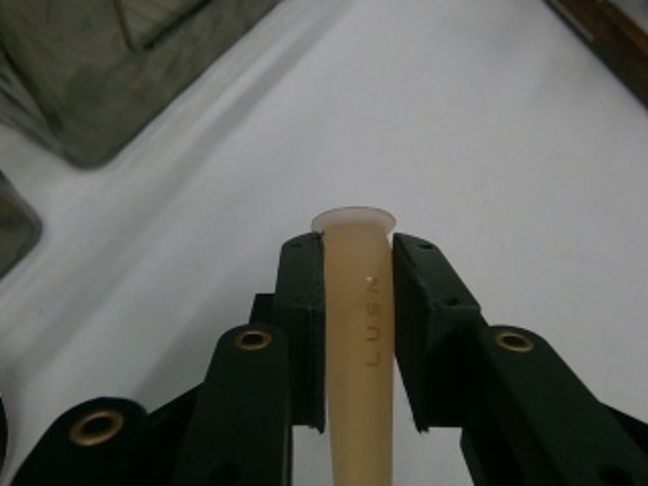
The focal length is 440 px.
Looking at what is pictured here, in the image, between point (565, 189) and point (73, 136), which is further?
point (565, 189)

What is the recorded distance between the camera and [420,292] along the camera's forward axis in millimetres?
75

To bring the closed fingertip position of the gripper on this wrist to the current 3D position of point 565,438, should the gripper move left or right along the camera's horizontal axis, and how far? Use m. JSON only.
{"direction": "right", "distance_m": 0.019}

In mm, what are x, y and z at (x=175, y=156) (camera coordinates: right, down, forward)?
(-59, -34, 171)

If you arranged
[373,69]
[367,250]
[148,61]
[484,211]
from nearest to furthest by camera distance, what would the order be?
[367,250], [148,61], [484,211], [373,69]

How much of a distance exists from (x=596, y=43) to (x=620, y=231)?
115mm

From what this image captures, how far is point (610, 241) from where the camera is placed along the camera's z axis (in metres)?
0.181

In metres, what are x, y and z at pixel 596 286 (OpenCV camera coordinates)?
(0.105, 0.017, 0.170)

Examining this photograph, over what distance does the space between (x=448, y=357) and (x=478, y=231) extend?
0.113 m

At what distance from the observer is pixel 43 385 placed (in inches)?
5.04

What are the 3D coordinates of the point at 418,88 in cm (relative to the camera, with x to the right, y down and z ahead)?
(4.4, -7.3, 20.7)

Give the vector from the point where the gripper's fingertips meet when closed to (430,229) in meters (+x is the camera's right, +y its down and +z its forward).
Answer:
(0.033, -0.012, 0.059)

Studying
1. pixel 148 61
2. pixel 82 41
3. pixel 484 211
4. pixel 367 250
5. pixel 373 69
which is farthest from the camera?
pixel 373 69

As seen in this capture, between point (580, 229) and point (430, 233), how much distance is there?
0.214 feet

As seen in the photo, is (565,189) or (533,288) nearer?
(533,288)

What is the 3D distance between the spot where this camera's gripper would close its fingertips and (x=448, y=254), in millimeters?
67

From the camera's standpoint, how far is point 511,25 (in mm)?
241

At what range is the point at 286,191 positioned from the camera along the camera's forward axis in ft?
0.561

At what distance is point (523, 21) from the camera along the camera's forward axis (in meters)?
0.243

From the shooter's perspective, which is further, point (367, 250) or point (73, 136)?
point (73, 136)

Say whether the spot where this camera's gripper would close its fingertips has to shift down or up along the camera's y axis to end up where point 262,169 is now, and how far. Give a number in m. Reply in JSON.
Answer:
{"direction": "up", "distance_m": 0.036}

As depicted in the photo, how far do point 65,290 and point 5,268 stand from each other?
20 mm

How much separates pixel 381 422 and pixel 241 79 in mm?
163

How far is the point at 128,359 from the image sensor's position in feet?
0.442

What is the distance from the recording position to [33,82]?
126 mm

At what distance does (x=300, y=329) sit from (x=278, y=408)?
0.018 m

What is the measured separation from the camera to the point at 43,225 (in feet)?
0.494
